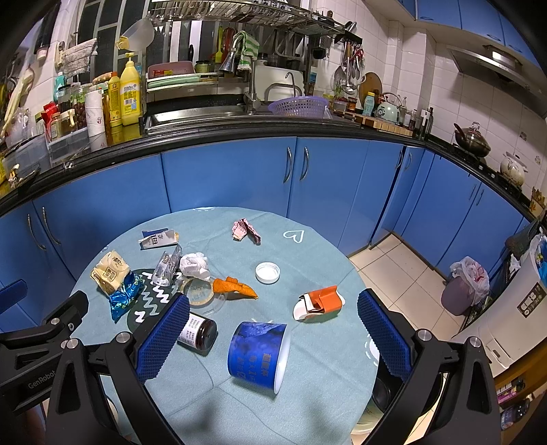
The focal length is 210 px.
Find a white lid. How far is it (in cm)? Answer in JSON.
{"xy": [267, 272], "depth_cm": 35.0}
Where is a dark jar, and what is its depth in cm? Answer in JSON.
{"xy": [198, 334], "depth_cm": 21.6}
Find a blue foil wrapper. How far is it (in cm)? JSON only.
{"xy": [125, 296], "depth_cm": 26.0}
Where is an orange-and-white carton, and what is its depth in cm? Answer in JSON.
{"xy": [320, 303], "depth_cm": 28.1}
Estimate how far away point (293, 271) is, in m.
0.366
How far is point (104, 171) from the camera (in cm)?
33.7
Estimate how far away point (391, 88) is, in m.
1.199
